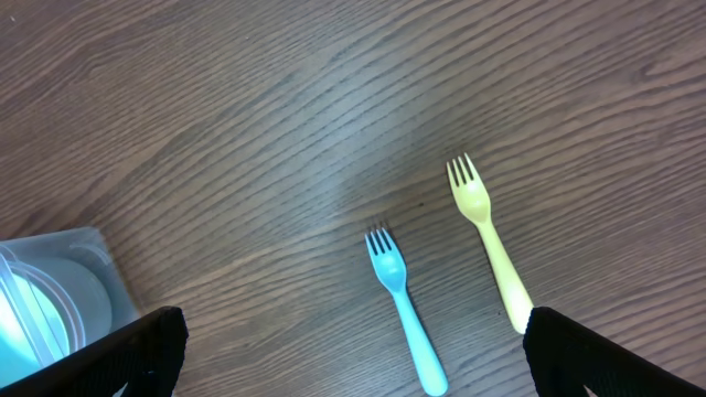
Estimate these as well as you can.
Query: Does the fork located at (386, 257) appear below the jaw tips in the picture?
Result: no
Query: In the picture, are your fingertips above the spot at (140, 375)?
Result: yes
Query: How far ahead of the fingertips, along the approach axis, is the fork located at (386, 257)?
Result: 6.9 inches
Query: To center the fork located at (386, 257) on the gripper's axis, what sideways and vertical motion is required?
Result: right by 1.1 inches; down by 3.8 inches
